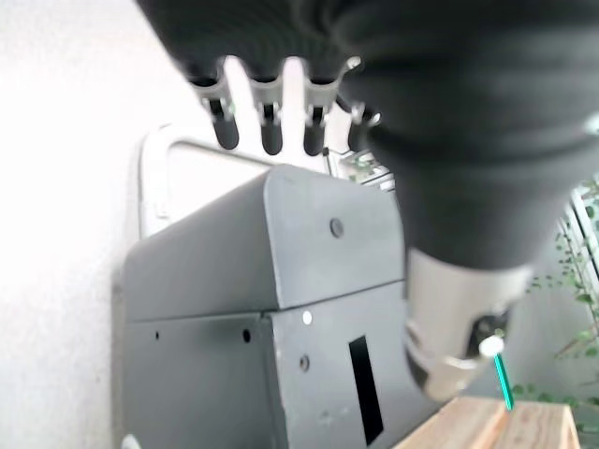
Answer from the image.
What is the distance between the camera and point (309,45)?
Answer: ~7.7 centimeters
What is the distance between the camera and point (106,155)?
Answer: ~58.3 centimeters
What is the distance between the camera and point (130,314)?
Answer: ~43.5 centimeters
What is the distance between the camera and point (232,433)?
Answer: ~24.3 centimeters
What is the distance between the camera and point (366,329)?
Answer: ~30.2 centimeters
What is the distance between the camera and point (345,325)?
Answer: ~27.9 centimeters
